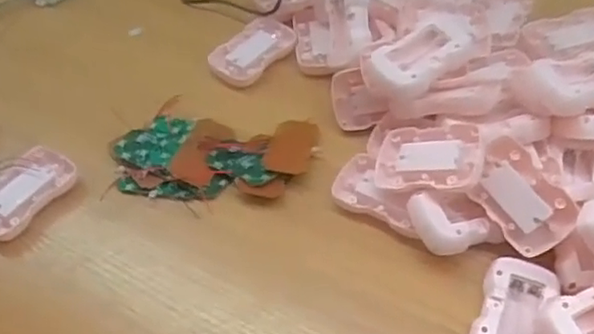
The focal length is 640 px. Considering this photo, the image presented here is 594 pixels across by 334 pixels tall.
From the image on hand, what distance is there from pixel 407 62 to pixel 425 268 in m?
0.17

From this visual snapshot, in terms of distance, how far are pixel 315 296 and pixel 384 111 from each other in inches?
7.23

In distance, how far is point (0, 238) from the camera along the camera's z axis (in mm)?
553

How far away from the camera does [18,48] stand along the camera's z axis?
71.5 cm

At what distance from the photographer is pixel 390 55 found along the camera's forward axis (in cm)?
54.8

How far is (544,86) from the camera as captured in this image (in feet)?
1.66

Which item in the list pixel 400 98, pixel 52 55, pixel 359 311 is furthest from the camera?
pixel 52 55

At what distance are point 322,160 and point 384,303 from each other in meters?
0.15

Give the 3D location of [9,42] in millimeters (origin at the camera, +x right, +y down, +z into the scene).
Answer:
(-324, -140, 720)

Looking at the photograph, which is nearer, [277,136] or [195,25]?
[277,136]

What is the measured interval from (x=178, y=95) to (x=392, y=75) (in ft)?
0.77

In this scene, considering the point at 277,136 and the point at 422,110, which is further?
the point at 277,136

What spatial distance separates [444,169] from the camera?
0.50 m

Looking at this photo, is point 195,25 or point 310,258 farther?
point 195,25

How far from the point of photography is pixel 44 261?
540 millimetres

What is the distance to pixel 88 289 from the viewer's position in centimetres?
51.8

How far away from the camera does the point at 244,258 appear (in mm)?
530

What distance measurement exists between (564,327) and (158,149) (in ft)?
1.21

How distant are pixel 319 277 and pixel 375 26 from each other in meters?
0.25

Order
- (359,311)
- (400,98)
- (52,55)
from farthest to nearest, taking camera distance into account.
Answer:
(52,55) → (400,98) → (359,311)

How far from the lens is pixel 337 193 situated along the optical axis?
55.1 cm

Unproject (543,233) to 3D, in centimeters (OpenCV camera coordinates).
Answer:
(19.0, 5.1, 49.2)

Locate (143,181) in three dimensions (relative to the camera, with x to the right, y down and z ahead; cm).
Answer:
(-13.9, 1.3, 57.7)
